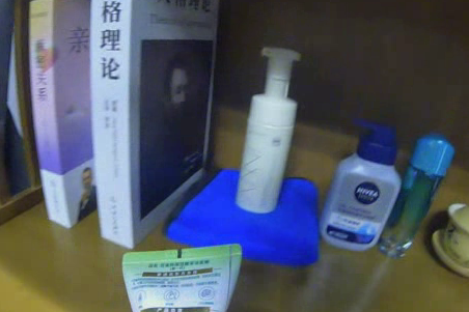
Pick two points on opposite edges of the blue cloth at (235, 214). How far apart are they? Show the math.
Real size: about 12.6 cm
Edges: (183, 208), (316, 224)
Size in pixels = sqrt((316 - 183)^2 + (224 - 208)^2) = 134 px
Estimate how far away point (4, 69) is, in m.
0.651
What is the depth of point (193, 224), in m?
0.303
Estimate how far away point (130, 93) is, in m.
0.223
